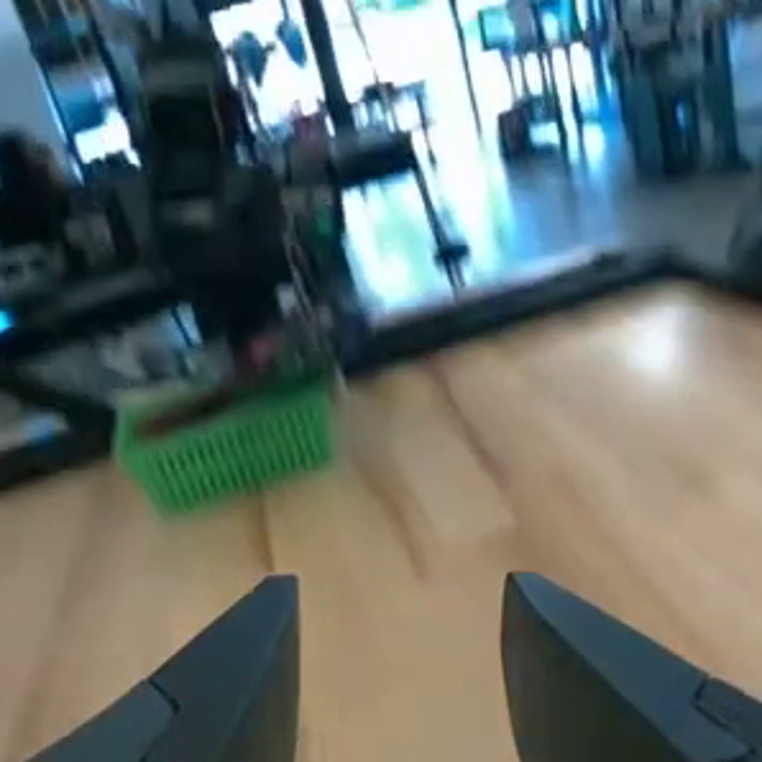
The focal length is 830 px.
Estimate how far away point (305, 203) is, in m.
0.533
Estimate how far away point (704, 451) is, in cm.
45.5
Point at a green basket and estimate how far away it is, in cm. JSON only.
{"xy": [264, 443], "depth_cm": 54.0}
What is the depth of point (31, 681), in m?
0.438
